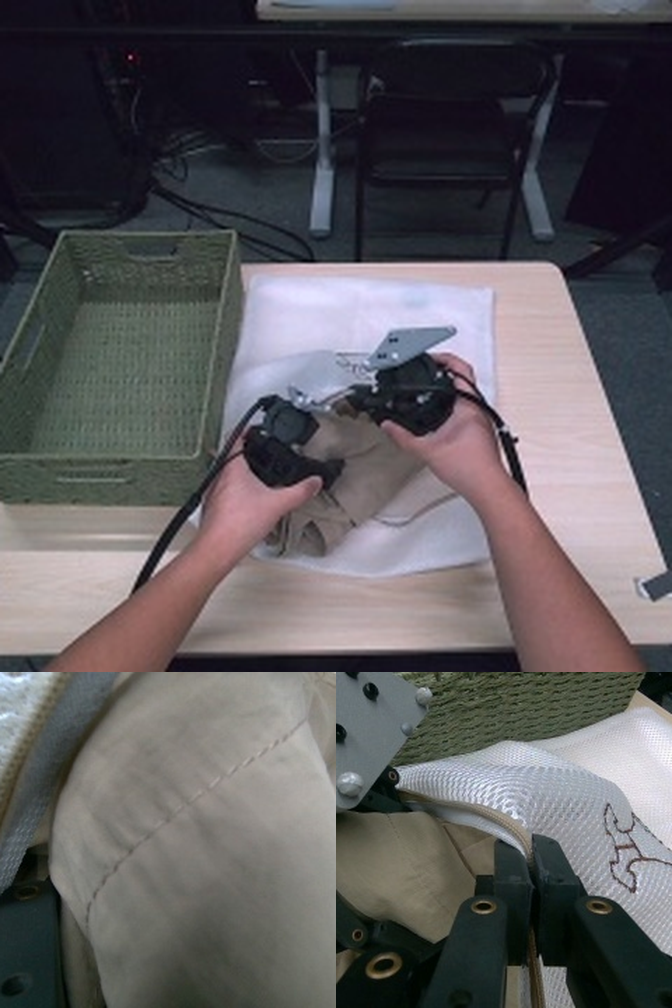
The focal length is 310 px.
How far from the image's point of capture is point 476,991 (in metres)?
0.049

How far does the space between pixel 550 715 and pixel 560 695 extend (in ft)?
0.074

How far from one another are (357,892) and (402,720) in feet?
0.188

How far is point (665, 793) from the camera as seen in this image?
321 mm

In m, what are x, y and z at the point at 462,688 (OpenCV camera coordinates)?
(-0.032, -0.117, 0.234)

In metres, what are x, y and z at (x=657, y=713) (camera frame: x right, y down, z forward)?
(0.198, -0.164, 0.395)

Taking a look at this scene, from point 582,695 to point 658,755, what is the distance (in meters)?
0.115

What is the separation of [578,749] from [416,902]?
29.9 centimetres

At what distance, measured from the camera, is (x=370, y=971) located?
0.177ft

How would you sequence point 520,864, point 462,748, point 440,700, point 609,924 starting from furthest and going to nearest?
1. point 462,748
2. point 440,700
3. point 520,864
4. point 609,924

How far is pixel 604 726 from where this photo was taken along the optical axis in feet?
1.223

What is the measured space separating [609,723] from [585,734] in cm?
4.0

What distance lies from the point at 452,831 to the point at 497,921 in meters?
0.072

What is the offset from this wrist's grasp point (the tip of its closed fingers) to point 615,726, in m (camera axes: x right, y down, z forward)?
(0.130, -0.147, 0.263)

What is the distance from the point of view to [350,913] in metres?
0.097

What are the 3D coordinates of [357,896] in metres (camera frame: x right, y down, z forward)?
(-0.048, 0.018, 0.098)

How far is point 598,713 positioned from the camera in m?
0.360

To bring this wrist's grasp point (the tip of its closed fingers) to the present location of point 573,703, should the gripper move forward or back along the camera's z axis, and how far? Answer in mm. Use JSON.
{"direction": "forward", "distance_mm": 210}

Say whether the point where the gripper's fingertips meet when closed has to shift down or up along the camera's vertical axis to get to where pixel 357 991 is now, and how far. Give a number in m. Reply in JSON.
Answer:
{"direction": "down", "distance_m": 0.019}

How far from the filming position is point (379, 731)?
0.271 ft

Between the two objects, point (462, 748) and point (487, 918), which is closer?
point (487, 918)

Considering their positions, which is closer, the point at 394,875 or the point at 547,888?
the point at 547,888

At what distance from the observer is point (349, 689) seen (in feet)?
0.254

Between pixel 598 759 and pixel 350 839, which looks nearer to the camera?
pixel 350 839

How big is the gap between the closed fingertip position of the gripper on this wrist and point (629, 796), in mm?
243

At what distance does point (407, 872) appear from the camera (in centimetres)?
10.8

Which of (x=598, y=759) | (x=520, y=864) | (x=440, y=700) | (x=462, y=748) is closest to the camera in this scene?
(x=520, y=864)
